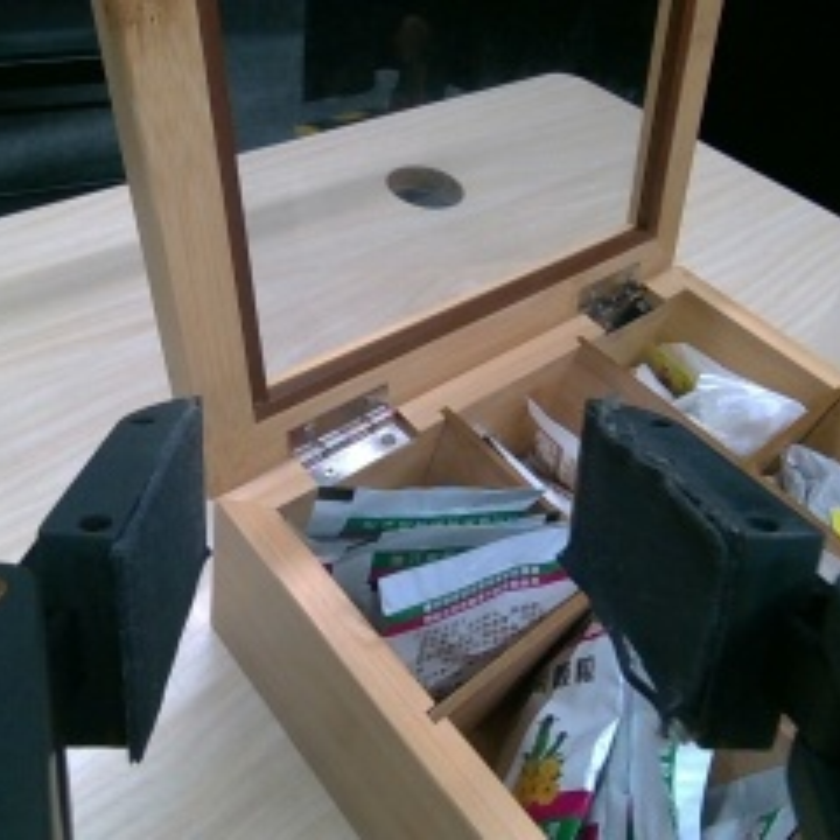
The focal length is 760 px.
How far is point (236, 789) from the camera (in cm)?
22.9
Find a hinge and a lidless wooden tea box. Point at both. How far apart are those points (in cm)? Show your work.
Hinge: at (358, 432), depth ≈ 23.3 cm
Lidless wooden tea box: at (397, 260), depth ≈ 23.1 cm
Difference across the image ≈ 5.3 cm
Depth difference = 23.3 - 23.1 = 0.2 cm
Distance = √(difference across the image² + depth difference²) = √(5.3² + 0.2²) = 5.3 cm
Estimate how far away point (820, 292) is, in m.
0.451
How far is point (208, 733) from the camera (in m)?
0.239
